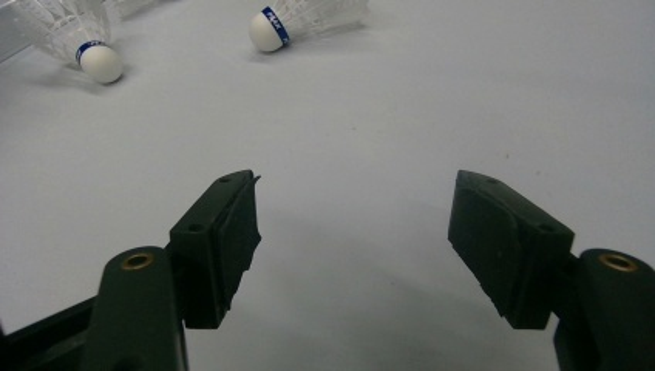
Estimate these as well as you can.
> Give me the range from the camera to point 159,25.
305 mm
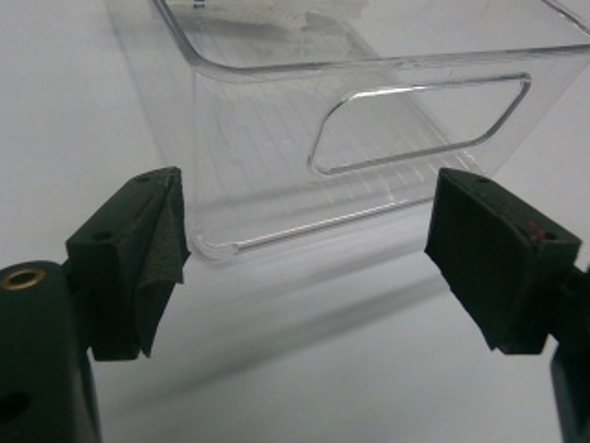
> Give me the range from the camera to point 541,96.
156 mm
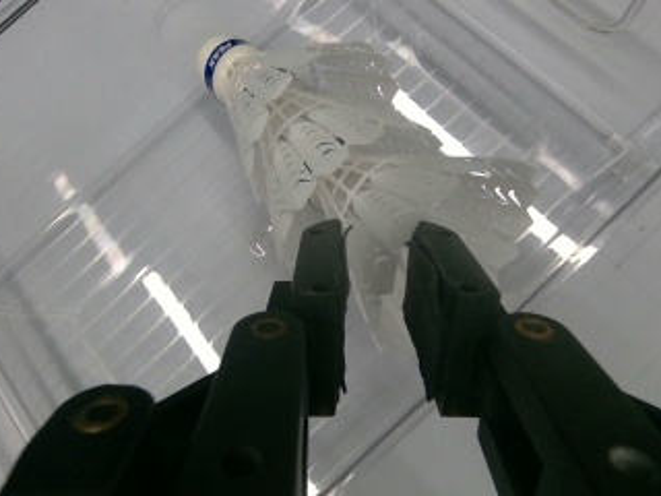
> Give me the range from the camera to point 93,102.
219 mm
